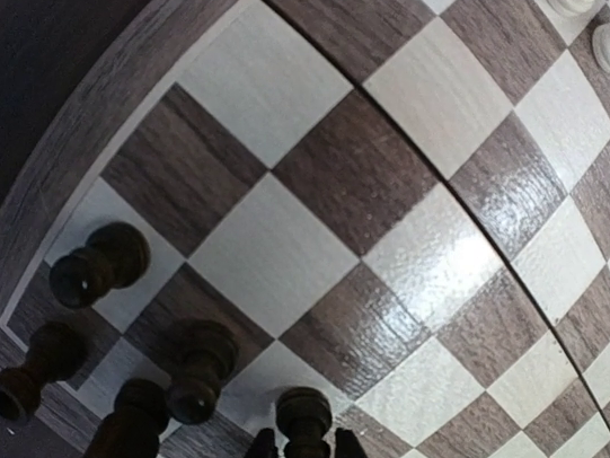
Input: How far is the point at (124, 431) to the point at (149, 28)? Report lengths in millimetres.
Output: Straight line: 96 mm.
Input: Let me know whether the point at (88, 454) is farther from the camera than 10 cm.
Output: No
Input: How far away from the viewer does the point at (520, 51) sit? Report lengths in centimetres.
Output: 8.3 cm from the camera.
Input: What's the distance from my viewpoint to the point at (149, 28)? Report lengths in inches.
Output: It's 3.0 in away.
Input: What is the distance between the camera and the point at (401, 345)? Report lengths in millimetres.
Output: It's about 97 mm away.
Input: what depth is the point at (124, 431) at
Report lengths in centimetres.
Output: Roughly 7.5 cm from the viewpoint.
